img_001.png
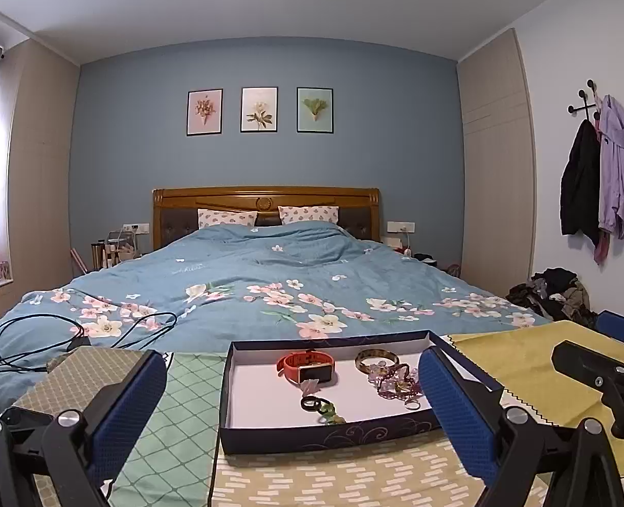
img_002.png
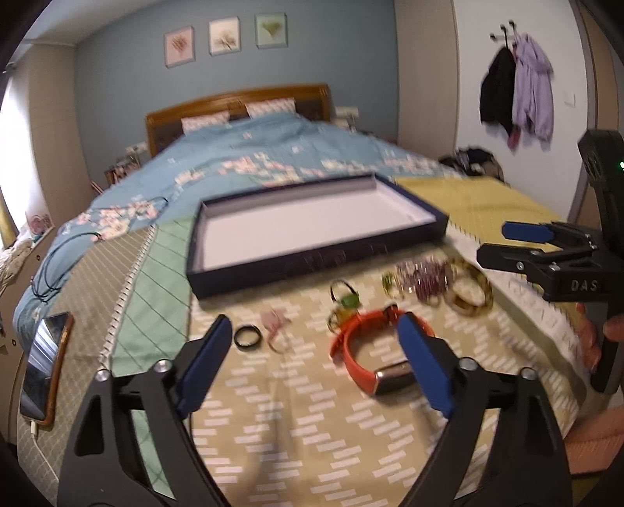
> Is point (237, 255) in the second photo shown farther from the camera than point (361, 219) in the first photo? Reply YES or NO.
NO
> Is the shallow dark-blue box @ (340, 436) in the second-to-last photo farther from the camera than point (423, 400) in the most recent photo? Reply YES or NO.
YES
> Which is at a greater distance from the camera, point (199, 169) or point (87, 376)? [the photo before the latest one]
point (199, 169)
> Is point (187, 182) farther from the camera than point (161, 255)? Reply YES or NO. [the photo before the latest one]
YES
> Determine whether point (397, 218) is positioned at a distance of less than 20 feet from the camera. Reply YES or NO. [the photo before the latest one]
YES
